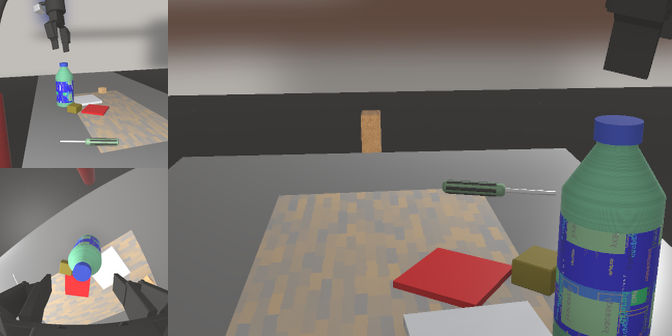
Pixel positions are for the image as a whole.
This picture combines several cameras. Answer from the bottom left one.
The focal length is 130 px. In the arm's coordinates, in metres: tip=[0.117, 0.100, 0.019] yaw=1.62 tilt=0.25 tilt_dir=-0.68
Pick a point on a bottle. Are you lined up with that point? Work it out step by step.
Bottle: at (85, 258)
Going straight down, the gripper lands at: (85, 268)
Error right in the picture ≈ -0.003 m
Error up in the picture ≈ 0.007 m
Picture right, in the arm's axes = (cos(yaw), sin(yaw)) = (cos(1.62), sin(1.62)) = (-0.049, 0.999)
Picture up, in the arm's axes = (-sin(yaw), cos(yaw)) = (-0.999, -0.049)
Move = error right × picture right + error up × picture up = -0.003 × (-0.049, 0.999) + 0.007 × (-0.999, -0.049) = (-0.007, -0.003) m
New position = tip + move = (0.117, 0.100) + (-0.007, -0.003) = (0.110, 0.097) m
Distance to move = √((-0.007)² + (-0.003)²) = 0.008 m
Lined up (within 0.02 m)? 0.008 < 0.02, so yes
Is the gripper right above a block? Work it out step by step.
Block: at (65, 268)
Going straight down, the gripper lands at: (85, 268)
Error right in the picture ≈ -0.068 m
Error up in the picture ≈ -0.070 m
Picture right, in the arm's axes = (cos(yaw), sin(yaw)) = (cos(1.62), sin(1.62)) = (-0.049, 0.999)
Picture up, in the arm's axes = (-sin(yaw), cos(yaw)) = (-0.999, -0.049)
Move = error right × picture right + error up × picture up = -0.068 × (-0.049, 0.999) + (-0.070) × (-0.999, -0.049) = (0.073, -0.065) m
New position = tip + move = (0.117, 0.100) + (0.073, -0.065) = (0.190, 0.035) m
Distance to move = √(0.073² + (-0.065)²) = 0.098 m
Lined up (within 0.02 m)? 0.098 ≥ 0.02, so no
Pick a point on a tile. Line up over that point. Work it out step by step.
Tile: at (110, 268)
Going straight down, the gripper lands at: (85, 268)
Error right in the picture ≈ 0.059 m
Error up in the picture ≈ -0.068 m
Picture right, in the arm's axes = (cos(yaw), sin(yaw)) = (cos(1.62), sin(1.62)) = (-0.049, 0.999)
Picture up, in the arm's axes = (-sin(yaw), cos(yaw)) = (-0.999, -0.049)
Move = error right × picture right + error up × picture up = 0.059 × (-0.049, 0.999) + (-0.068) × (-0.999, -0.049) = (0.065, 0.062) m
New position = tip + move = (0.117, 0.100) + (0.065, 0.062) = (0.182, 0.162) m
Distance to move = √(0.065² + 0.062²) = 0.090 m
Lined up already (within 0.02 m)? 0.090 ≥ 0.02, so no
